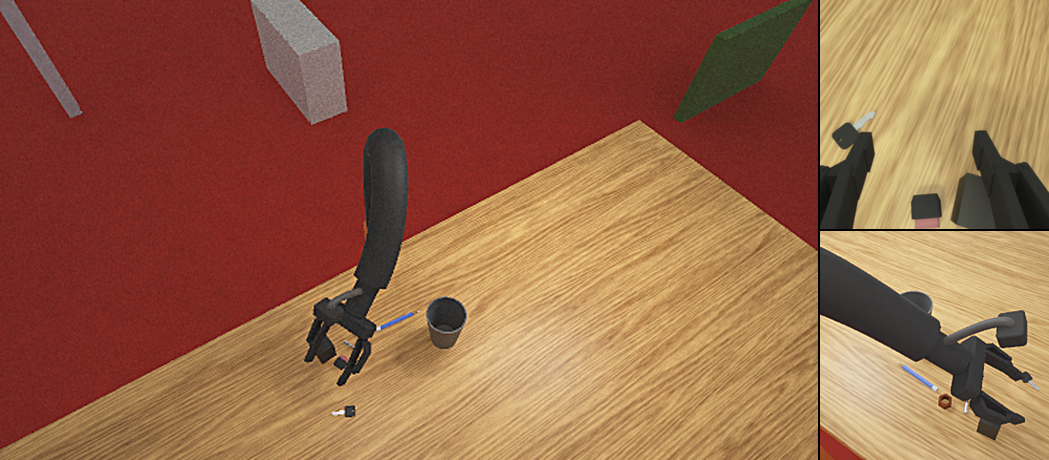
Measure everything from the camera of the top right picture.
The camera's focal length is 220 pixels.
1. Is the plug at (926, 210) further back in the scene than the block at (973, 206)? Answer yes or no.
yes
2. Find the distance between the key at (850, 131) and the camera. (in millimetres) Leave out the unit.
223
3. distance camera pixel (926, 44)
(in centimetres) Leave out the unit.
27.1
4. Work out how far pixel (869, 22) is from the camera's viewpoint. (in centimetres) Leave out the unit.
28.3
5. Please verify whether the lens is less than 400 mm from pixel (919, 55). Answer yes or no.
yes
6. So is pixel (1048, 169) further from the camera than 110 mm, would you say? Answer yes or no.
yes
